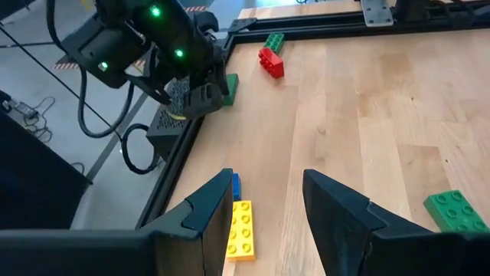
Q: For someone facing the camera, would it be right to tell them the yellow block at pixel (240, 252) is on their left compared to the green block at pixel (455, 215)?
A: No
Q: From the camera's view, if the gripper moved a little rightward, would the space between it and the green block at pixel (455, 215) get larger or smaller?
A: Smaller
Q: Which of the green block at pixel (455, 215) or the red block at pixel (271, 61) could a straight wire from the camera reach only using the longer length?
A: The red block
